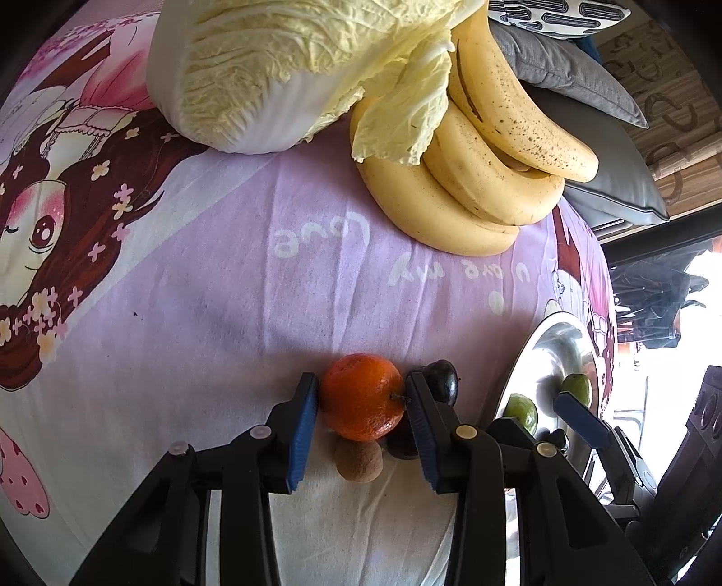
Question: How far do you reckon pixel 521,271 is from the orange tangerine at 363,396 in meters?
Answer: Approx. 0.197 metres

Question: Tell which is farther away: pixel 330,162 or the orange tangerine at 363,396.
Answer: Pixel 330,162

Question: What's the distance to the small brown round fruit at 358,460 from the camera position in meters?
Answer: Approx. 0.117 metres

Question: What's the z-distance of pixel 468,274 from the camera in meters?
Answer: Approx. 0.186 metres

